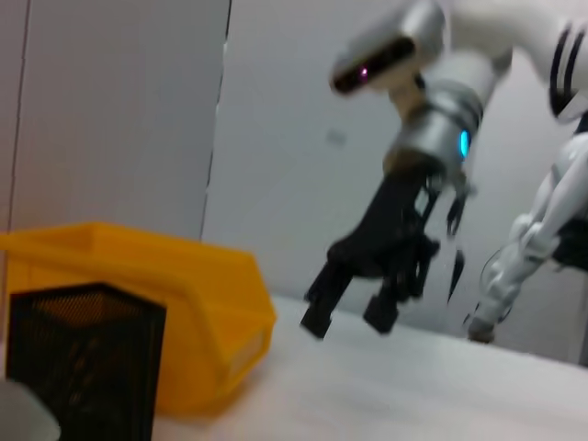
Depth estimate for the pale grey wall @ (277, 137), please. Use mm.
883
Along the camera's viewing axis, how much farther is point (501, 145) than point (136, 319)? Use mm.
2099
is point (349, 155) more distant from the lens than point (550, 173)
no
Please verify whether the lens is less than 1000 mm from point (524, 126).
no
